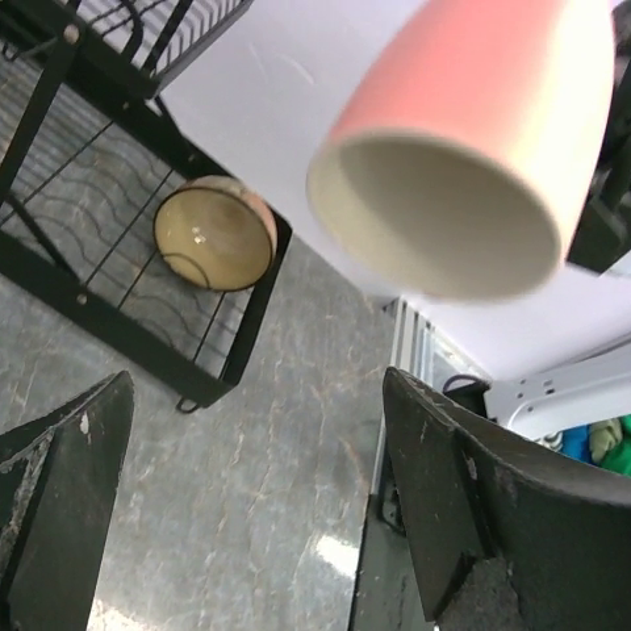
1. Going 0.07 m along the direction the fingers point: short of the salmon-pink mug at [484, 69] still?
no
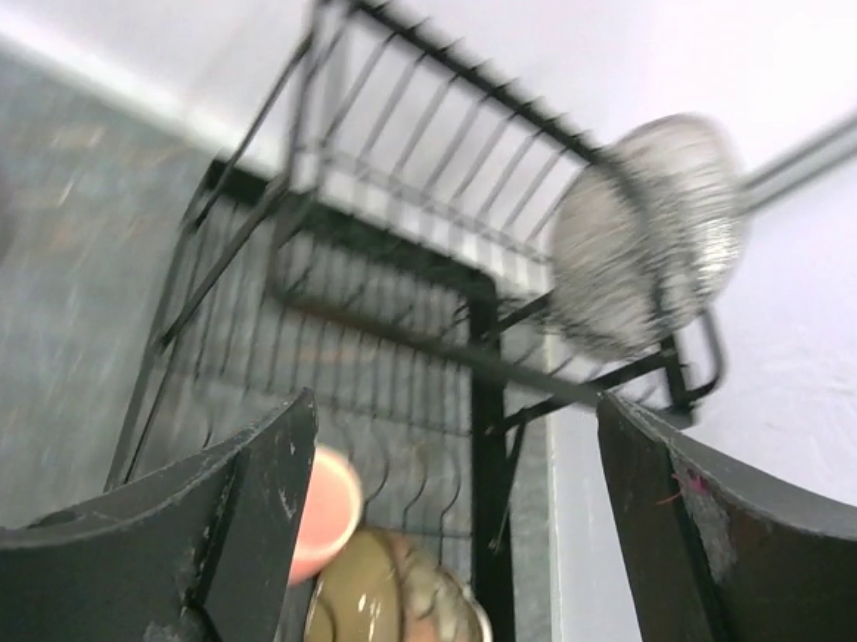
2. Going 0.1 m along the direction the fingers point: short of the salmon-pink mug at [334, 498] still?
no
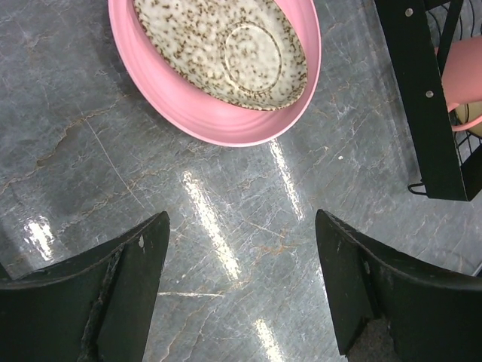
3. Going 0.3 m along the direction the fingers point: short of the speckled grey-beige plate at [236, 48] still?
no
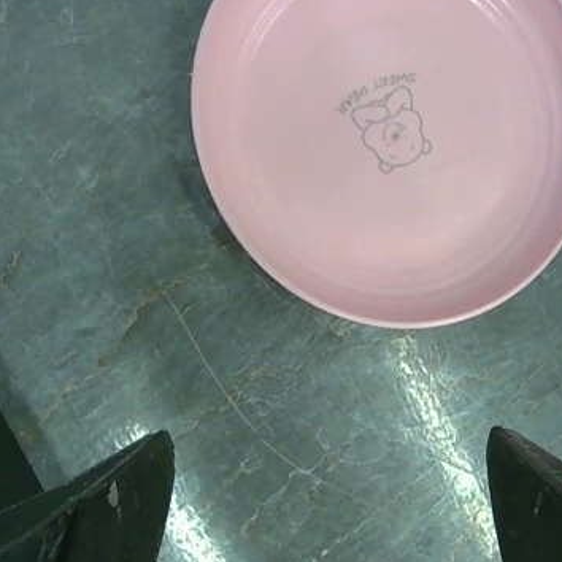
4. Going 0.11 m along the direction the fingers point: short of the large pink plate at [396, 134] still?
yes
